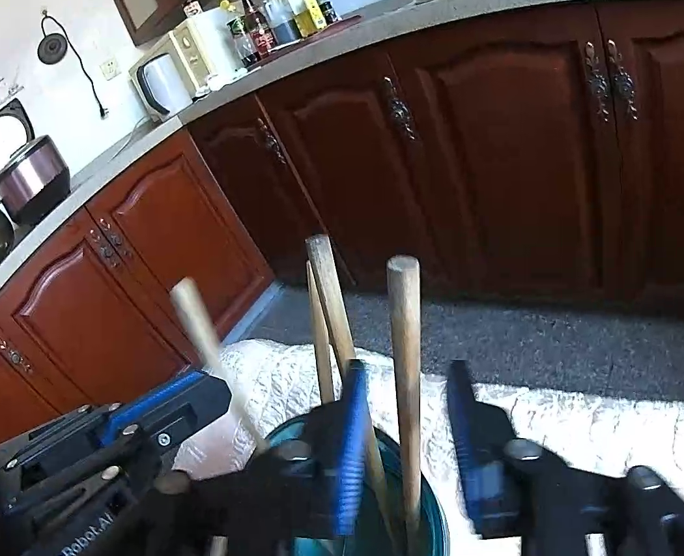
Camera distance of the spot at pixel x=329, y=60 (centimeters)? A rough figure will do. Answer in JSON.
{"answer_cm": 77}
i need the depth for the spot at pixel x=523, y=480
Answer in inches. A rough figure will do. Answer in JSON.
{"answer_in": 3}
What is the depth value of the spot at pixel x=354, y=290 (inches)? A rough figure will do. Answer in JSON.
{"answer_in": 53}
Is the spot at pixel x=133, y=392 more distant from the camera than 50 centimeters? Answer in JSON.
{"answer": true}
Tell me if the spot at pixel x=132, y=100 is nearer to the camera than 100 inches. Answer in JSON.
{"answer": true}
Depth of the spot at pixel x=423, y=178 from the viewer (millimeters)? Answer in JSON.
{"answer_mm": 869}
